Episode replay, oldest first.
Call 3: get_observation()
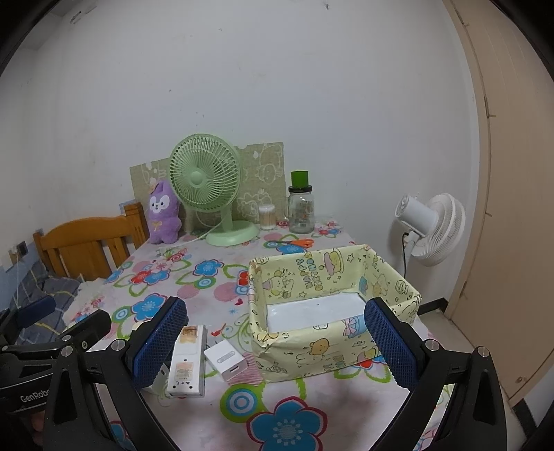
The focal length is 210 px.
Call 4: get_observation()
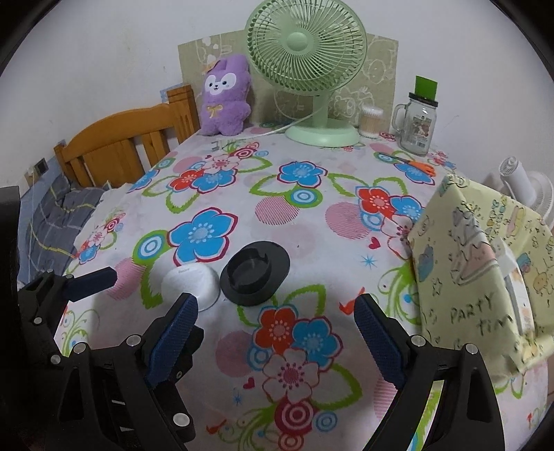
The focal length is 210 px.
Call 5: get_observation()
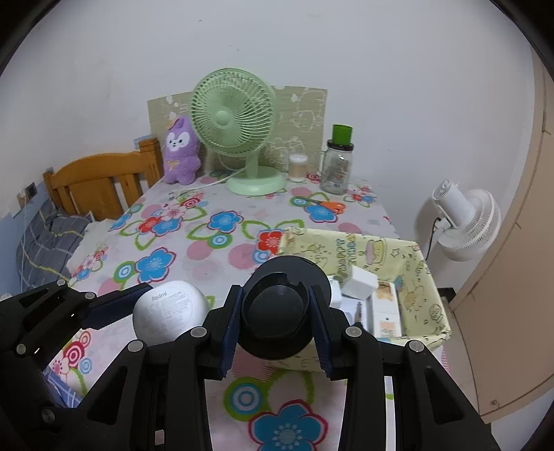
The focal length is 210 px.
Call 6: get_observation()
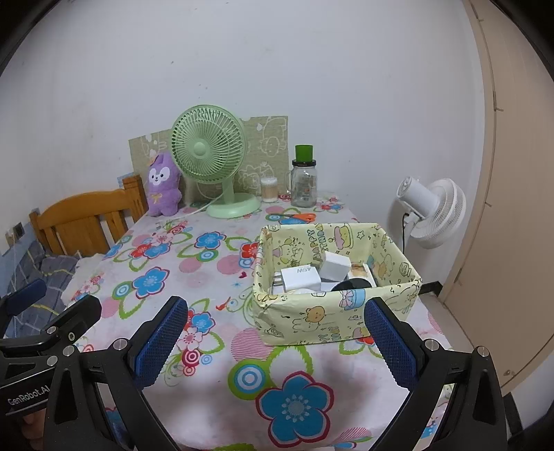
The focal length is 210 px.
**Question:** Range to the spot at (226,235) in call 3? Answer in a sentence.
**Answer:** The camera is separated from the spot at (226,235) in call 3 by 25.0 in.

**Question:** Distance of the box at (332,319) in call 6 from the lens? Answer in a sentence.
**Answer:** From the lens, the box at (332,319) in call 6 is about 8.3 in away.

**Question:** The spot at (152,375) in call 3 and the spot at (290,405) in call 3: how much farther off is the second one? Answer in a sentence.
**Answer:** Behind the spot at (152,375) in call 3, at a greater camera distance, sits the spot at (290,405) in call 3, by 5.0 in.

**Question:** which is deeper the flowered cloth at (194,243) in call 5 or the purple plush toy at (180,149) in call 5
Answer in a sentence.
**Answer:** Of the flowered cloth at (194,243) in call 5 and the purple plush toy at (180,149) in call 5, the one farther from the camera is the purple plush toy.

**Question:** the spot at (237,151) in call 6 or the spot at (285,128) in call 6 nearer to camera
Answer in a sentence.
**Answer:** Depth-wise, of the spot at (237,151) in call 6 and the spot at (285,128) in call 6, the nearer is the spot at (237,151) in call 6.

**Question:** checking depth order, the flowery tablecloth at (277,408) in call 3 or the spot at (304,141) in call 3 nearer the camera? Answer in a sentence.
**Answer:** Comparing how far the flowery tablecloth at (277,408) in call 3 and the spot at (304,141) in call 3 are from the camera, the nearer is the flowery tablecloth at (277,408) in call 3.

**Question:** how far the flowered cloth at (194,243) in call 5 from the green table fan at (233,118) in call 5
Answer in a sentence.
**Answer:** The flowered cloth at (194,243) in call 5 and the green table fan at (233,118) in call 5 sit about 10.6 in from each other.

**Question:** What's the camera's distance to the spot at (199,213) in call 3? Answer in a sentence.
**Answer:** The spot at (199,213) in call 3 is at a depth of 29.7 in.

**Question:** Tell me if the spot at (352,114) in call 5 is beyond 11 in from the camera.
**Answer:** Yep.

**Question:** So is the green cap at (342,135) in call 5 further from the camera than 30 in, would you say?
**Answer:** Nope.

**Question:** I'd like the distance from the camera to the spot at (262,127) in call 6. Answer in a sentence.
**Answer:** The distance from the camera to the spot at (262,127) in call 6 comes out to 25.5 in.

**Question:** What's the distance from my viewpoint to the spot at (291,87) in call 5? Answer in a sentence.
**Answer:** In camera coordinates, the spot at (291,87) in call 5 has a depth of 20.2 in.

